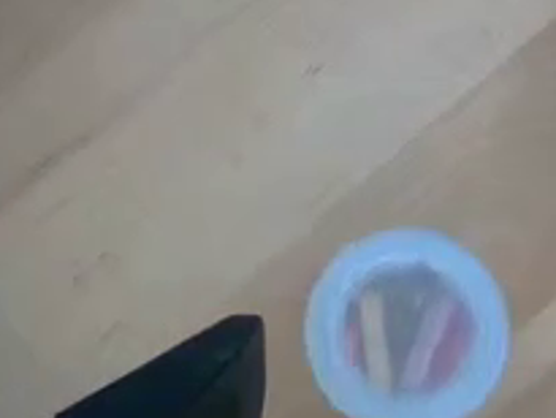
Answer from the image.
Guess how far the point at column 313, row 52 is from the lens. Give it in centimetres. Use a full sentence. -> The camera sees the point at column 313, row 52 at a depth of 19.9 centimetres.
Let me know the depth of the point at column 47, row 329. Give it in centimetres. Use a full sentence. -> The distance between the lens and the point at column 47, row 329 is 20.2 centimetres.
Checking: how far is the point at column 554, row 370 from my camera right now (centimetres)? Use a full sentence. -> Seen from the camera, the point at column 554, row 370 lies at a depth of 18.6 centimetres.
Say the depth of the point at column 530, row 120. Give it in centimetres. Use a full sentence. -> The distance between the lens and the point at column 530, row 120 is 19.2 centimetres.
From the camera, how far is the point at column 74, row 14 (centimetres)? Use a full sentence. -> Looking through the camera, the point at column 74, row 14 is about 20.7 centimetres away.
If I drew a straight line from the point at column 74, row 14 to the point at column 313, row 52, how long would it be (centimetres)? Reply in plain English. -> Straight-line distance, the point at column 74, row 14 to the point at column 313, row 52: 5.5 centimetres.
